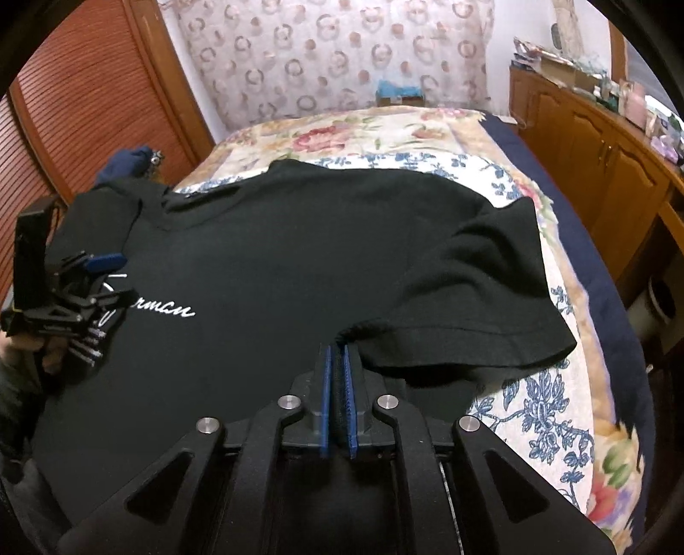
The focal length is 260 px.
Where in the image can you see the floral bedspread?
[552, 410]

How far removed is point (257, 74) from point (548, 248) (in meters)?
2.158

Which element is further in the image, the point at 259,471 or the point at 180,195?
the point at 180,195

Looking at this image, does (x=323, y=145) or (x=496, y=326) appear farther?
(x=323, y=145)

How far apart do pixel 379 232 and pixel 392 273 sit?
1.48 inches

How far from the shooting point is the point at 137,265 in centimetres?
23.0

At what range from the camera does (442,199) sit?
174 mm

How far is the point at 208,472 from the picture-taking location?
0.157 feet

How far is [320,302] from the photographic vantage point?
153mm

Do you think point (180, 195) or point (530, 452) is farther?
point (180, 195)

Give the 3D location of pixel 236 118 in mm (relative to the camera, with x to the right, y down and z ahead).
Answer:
(-827, -1371, 1776)

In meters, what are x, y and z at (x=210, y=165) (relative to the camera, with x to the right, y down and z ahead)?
(-0.566, -0.534, 1.009)

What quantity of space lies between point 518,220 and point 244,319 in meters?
0.180

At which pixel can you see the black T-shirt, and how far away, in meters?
[299, 265], 0.174 meters

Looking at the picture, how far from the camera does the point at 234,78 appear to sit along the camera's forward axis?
1473mm

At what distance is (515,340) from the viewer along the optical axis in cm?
10.4

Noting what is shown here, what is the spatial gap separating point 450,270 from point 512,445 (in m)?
0.099

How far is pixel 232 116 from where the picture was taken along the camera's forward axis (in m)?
1.760

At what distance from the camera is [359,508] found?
0.255ft
